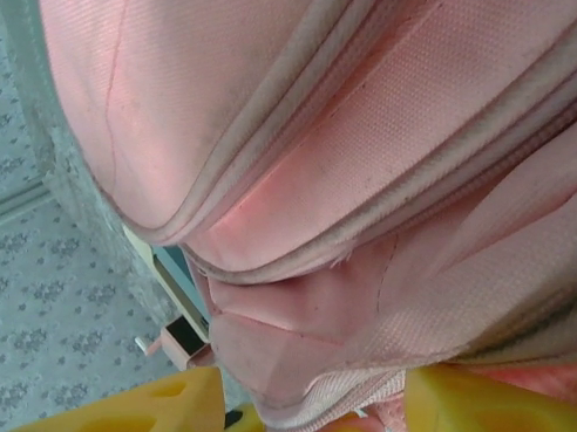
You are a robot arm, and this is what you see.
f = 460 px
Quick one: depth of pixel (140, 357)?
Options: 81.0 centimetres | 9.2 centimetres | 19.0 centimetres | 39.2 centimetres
81.0 centimetres
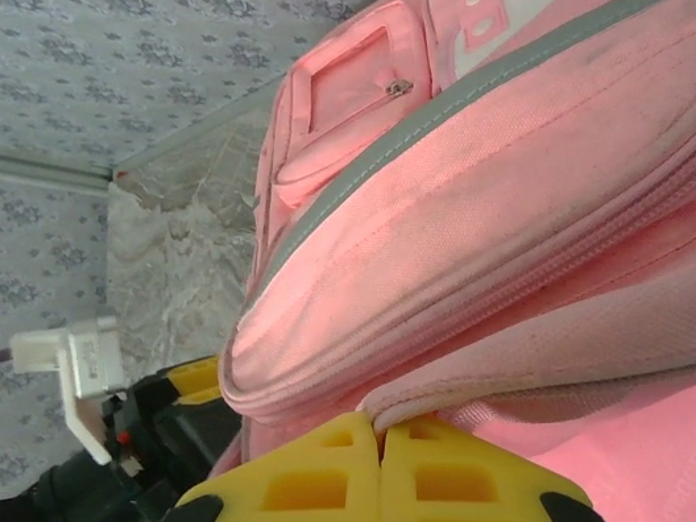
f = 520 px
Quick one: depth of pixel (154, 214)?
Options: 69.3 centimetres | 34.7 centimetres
69.3 centimetres
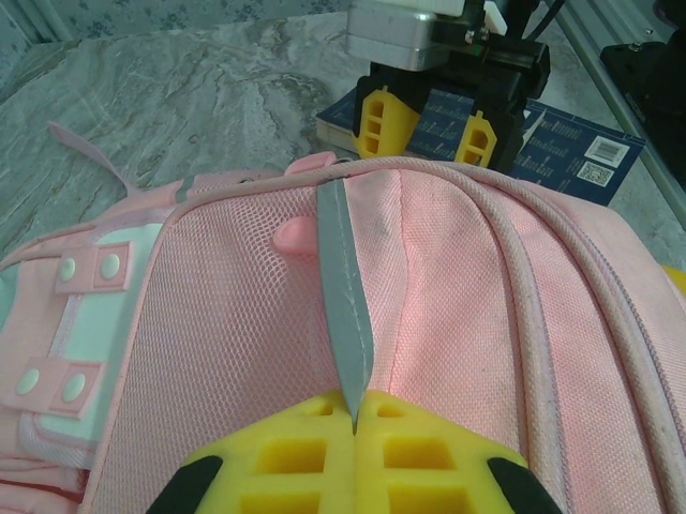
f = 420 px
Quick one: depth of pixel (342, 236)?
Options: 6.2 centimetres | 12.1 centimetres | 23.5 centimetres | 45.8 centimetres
12.1 centimetres
